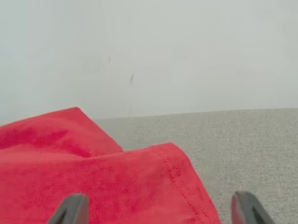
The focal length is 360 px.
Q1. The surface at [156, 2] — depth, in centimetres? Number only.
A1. 60.4

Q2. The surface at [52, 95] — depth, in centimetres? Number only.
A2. 68.3

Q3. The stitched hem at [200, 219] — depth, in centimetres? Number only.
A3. 22.2

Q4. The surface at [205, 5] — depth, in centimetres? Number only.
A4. 59.3

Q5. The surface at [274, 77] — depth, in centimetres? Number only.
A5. 60.8

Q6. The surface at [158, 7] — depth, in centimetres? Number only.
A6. 60.5

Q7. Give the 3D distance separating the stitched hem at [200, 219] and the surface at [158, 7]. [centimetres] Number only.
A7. 44.3

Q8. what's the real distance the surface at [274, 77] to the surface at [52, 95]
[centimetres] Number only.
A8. 38.5

